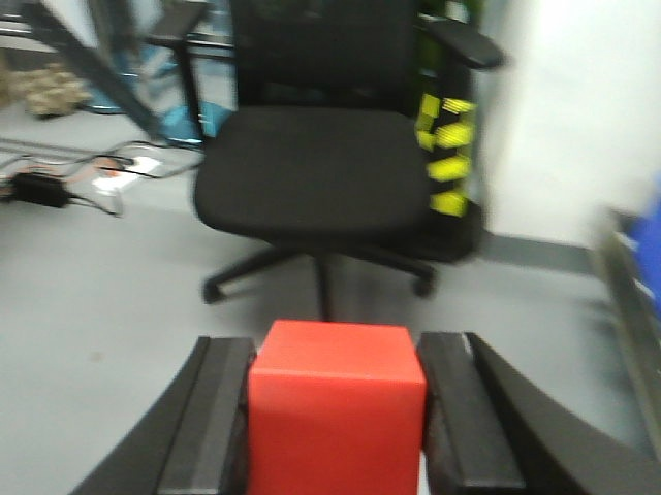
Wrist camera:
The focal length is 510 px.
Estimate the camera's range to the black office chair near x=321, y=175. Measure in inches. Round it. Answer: Its depth is about 41 in.
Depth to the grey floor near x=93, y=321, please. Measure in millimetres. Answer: About 1321 mm.
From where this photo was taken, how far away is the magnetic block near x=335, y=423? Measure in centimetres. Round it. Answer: Around 10 cm.
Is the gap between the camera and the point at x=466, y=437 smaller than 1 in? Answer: No.
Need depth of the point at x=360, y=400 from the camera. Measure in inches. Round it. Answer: 4 in, roughly.
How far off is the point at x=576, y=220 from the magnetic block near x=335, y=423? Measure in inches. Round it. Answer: It comes to 56 in.
